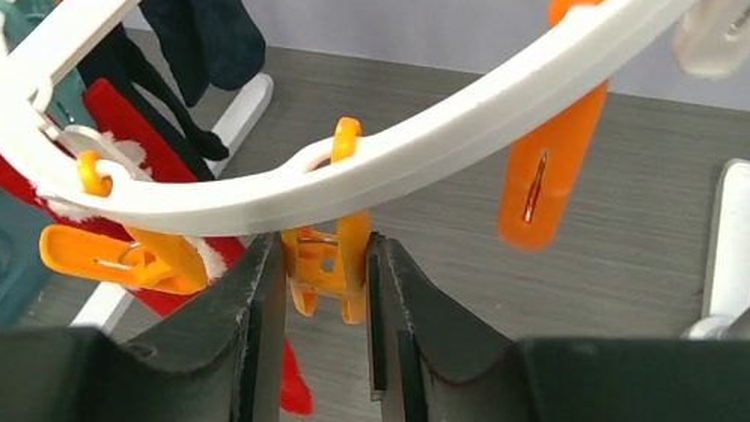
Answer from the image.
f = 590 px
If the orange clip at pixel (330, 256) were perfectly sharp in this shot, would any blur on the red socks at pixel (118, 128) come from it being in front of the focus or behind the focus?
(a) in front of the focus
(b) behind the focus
b

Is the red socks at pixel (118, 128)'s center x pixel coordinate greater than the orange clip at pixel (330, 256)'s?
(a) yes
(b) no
b

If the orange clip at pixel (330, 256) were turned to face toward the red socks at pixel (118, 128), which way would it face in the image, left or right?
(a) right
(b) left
b

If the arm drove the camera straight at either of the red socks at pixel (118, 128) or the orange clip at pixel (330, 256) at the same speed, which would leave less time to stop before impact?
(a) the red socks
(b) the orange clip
b

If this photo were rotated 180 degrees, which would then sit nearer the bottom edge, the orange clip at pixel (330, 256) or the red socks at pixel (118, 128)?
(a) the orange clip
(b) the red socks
b

